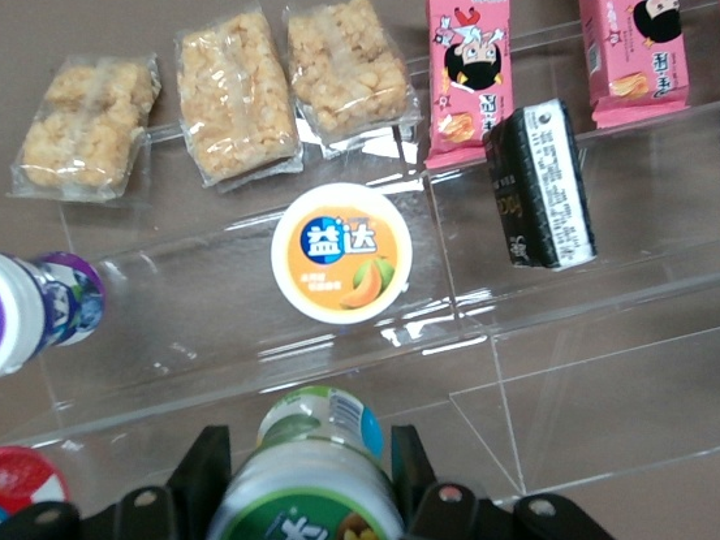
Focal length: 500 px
**Give me the range from the camera to the surface at (443, 270).**
36.5cm

**Find the distance between the surface at (517, 263) and the camera.**
26.1cm

**Range to the surface at (382, 527)?**
12.5cm

